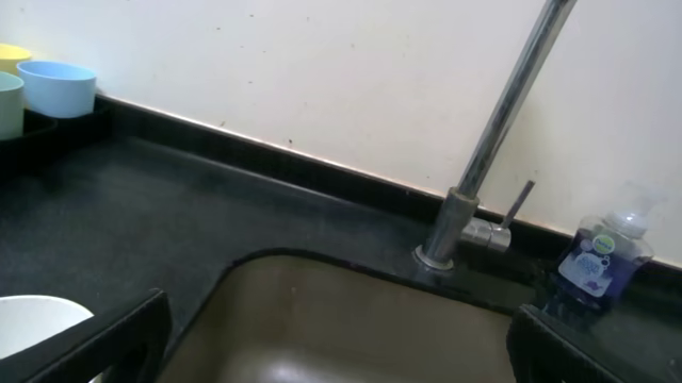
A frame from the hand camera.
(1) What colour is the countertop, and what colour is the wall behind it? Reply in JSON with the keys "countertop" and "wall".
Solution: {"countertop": "black", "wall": "white"}
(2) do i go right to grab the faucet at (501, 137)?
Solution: yes
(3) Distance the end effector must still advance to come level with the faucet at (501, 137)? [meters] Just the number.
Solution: 0.298
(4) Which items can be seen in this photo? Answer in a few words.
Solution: Sink, faucet, soap bottle, coloured cups, black tray, white round item
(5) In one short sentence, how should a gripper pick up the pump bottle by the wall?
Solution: Grip it around the body and keep it upright, without pressing down on the pump.
